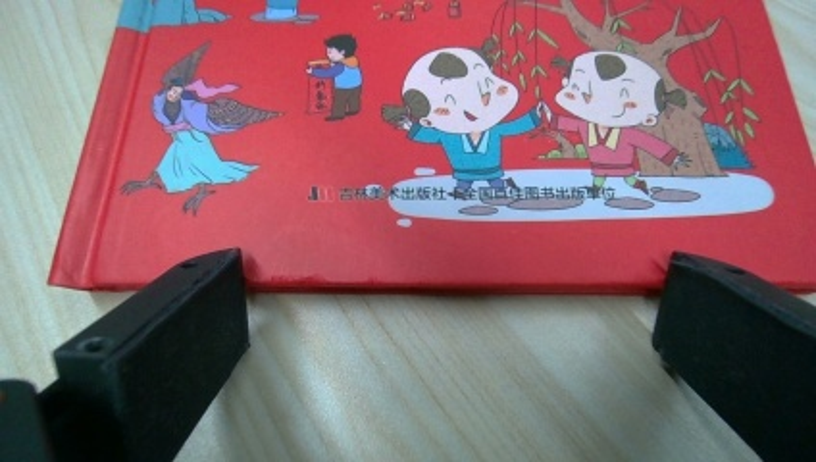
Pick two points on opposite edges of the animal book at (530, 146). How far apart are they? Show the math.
True size ≈ 17.1 cm
Opposite edges: (85, 146), (807, 146)
Apparent size = 807 - 85 = 722 px
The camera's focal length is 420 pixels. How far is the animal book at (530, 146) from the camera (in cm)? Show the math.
Depth = focal length * true size / apparent size = 420 * 17.1 / 722 = 9.9 cm
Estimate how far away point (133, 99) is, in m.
0.105
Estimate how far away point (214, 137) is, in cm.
9.9
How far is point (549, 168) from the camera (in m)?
0.094
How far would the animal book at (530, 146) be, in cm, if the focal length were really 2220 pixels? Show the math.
Depth = focal length * true size / apparent size = 2220 * 17.1 / 722 = 52.6 cm
